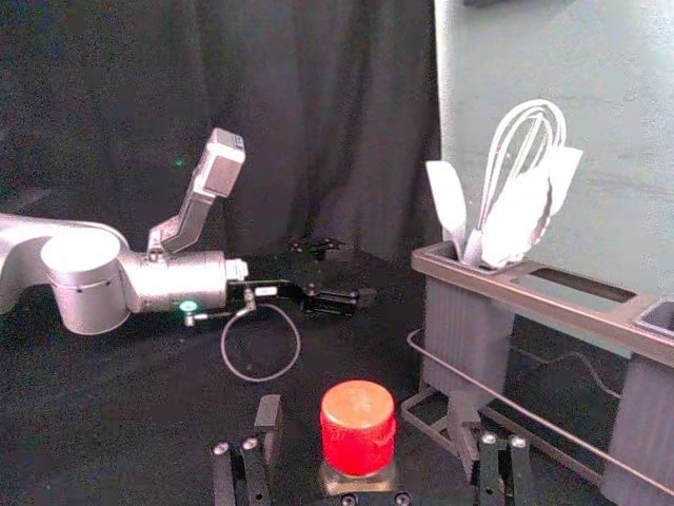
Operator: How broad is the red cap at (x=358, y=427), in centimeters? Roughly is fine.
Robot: About 3 cm.
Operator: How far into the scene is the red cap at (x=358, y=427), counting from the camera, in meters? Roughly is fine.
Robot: About 0.15 m.
